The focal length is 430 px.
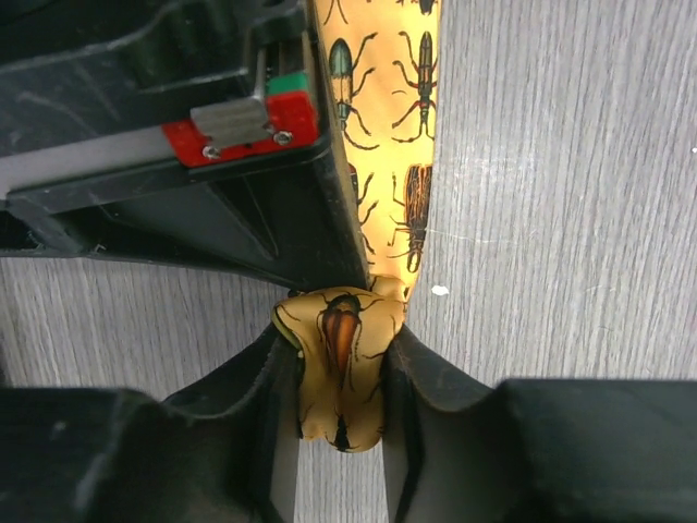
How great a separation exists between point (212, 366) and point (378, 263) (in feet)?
0.257

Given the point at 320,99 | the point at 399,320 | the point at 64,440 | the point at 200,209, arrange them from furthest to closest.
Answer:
the point at 399,320 > the point at 200,209 > the point at 320,99 > the point at 64,440

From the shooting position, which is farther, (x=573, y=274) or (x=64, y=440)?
(x=573, y=274)

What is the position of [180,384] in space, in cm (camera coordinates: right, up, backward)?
(-6.4, -4.5, -16.1)

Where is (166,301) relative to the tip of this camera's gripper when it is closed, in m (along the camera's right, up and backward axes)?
(-0.062, 0.005, -0.002)

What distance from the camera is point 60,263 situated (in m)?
0.147

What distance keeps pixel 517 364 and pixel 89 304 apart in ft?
0.521

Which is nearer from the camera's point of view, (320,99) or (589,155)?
(320,99)

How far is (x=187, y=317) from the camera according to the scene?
154 mm

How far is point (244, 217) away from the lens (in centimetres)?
9.0

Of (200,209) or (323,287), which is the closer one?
(200,209)

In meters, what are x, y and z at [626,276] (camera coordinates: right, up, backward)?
(0.100, -0.004, -0.153)

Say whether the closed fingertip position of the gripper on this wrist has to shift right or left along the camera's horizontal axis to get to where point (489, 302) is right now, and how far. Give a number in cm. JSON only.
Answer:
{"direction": "right", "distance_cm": 5.4}

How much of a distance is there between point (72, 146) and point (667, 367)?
0.656 feet

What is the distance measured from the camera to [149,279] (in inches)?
5.89

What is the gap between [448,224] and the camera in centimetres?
14.6

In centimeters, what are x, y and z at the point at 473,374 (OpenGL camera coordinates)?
(4.7, -4.2, -16.2)

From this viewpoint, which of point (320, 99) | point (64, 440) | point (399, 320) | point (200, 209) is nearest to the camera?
point (64, 440)

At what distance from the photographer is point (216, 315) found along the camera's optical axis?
6.04 inches

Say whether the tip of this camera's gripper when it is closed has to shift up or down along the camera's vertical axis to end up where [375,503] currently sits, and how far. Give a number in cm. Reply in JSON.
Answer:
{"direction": "down", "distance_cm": 8.2}

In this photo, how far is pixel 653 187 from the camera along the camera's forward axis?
0.144 meters

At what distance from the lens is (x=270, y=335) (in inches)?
4.37

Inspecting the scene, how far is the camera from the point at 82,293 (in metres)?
0.150

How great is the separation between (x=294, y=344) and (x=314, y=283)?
20 mm

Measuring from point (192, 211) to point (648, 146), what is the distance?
5.70 inches

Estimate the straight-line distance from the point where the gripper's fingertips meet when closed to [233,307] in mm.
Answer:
38

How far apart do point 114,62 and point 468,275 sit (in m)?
0.128
